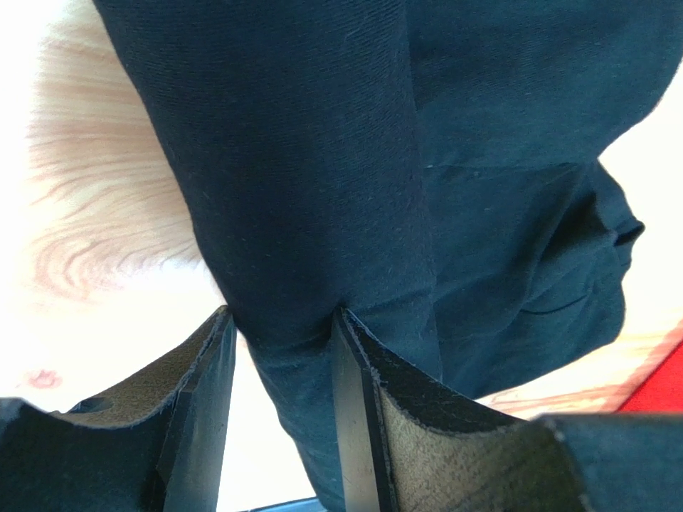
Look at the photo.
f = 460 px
(1) Along the gripper's forward direction, how far do the fingertips have left to the black t-shirt @ (327, 160) in centimetres?
Solution: 2.3 cm
(2) Is the pointing axis of your fingers within 2 cm of the black t-shirt @ (327, 160)? (yes/no)
Solution: no
